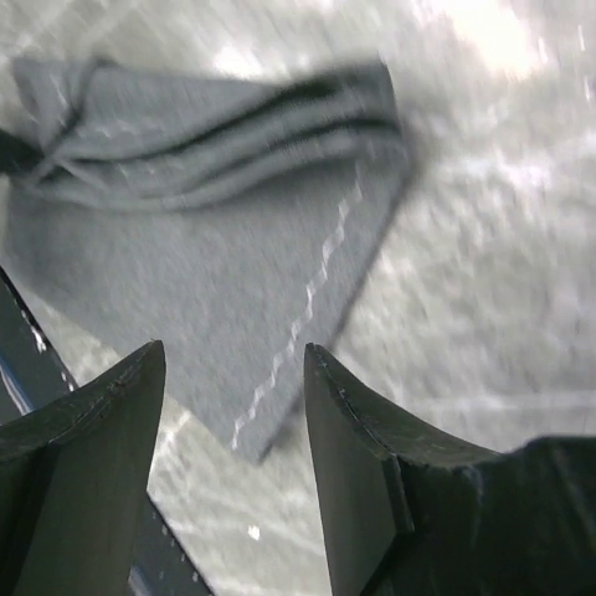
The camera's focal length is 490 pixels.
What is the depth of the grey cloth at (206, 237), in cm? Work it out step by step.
Physical size: about 21.0 cm
Edges: (204, 423), (209, 80)
Apparent size = sqrt((209 - 204)^2 + (423 - 80)^2) = 343 px
Depth = focal length * physical size / apparent size = 490 * 21.0 / 343 = 30.0 cm
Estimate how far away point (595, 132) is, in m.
0.188
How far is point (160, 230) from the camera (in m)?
0.306
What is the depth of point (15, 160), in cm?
29.4
